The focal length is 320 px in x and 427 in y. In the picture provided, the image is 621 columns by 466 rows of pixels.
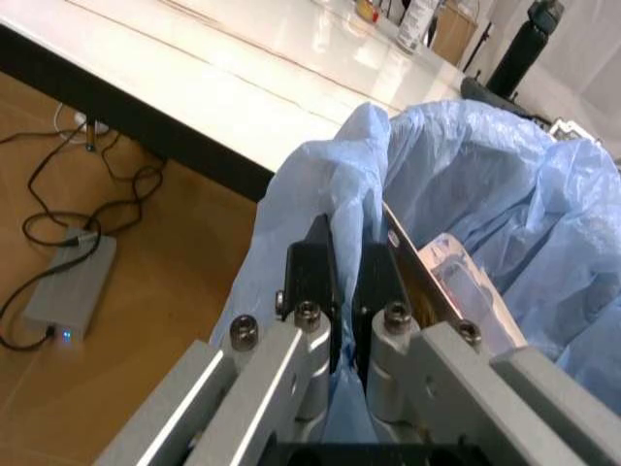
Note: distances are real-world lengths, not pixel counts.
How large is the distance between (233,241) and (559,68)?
1.631 m

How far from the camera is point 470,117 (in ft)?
0.598

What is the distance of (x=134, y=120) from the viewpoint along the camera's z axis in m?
0.274

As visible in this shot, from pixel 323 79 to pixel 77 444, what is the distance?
0.838 meters

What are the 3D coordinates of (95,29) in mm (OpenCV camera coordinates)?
(-195, -140, 284)

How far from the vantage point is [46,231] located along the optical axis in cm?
96.7

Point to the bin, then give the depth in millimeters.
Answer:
[484, 185], 195 millimeters

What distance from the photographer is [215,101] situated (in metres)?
0.304

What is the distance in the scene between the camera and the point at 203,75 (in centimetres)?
31.9

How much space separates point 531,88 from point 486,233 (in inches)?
71.62

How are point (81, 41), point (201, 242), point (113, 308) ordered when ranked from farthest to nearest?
point (201, 242)
point (113, 308)
point (81, 41)

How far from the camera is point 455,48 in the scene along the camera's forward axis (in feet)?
7.088

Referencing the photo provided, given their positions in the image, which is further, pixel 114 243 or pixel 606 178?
pixel 114 243

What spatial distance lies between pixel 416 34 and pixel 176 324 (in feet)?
3.021

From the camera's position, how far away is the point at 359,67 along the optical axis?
21.53 inches

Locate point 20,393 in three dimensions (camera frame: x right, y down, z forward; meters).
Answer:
(-0.688, 0.286, 0.744)

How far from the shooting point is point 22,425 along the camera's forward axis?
715mm

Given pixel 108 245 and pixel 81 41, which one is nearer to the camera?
pixel 81 41
